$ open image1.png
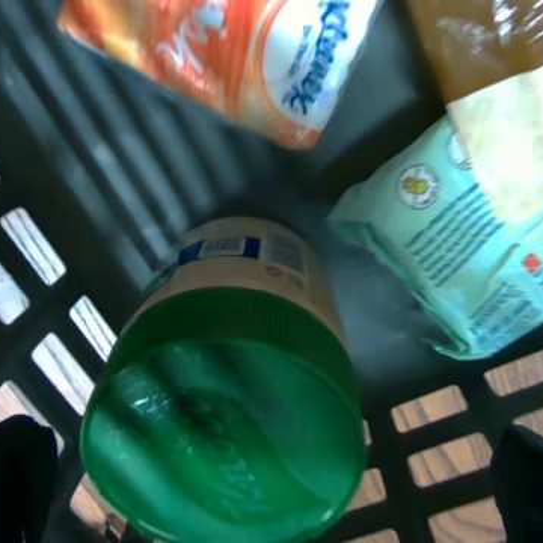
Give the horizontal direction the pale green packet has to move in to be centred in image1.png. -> Left.
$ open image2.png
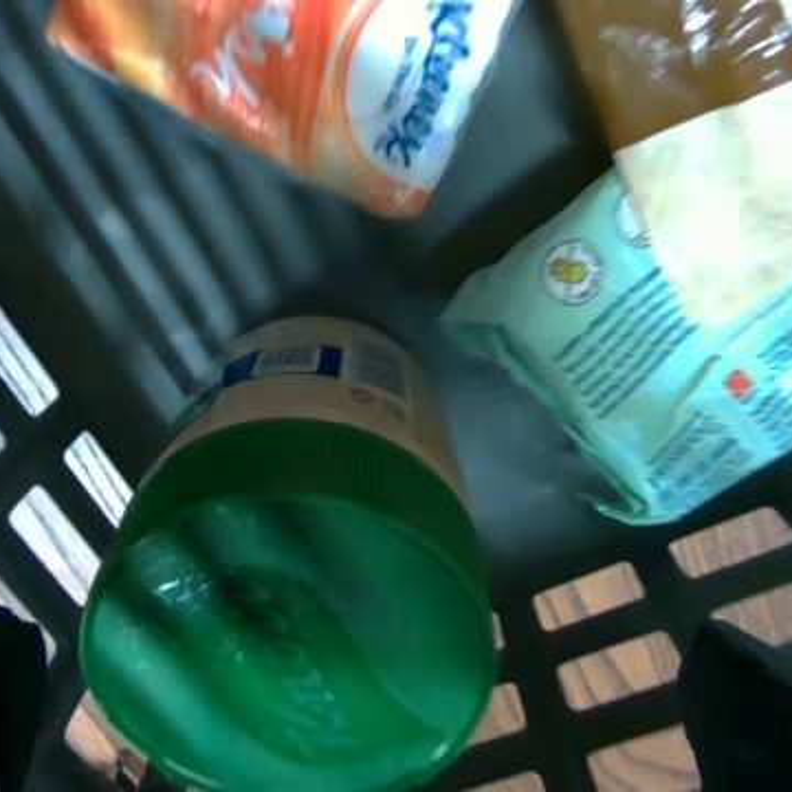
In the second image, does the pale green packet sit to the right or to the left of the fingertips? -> Right.
